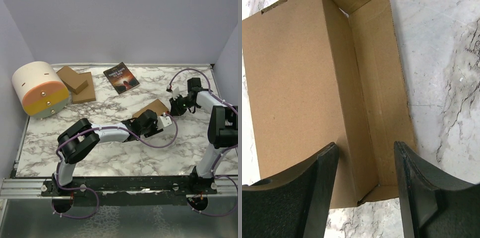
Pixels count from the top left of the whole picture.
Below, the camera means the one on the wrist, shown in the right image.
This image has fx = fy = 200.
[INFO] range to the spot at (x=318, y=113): 0.16 metres
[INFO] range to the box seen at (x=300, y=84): 0.17 metres
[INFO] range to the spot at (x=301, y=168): 0.09 metres
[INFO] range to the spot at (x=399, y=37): 0.18 metres
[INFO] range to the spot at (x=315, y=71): 0.16 metres
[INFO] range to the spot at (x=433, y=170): 0.09 metres
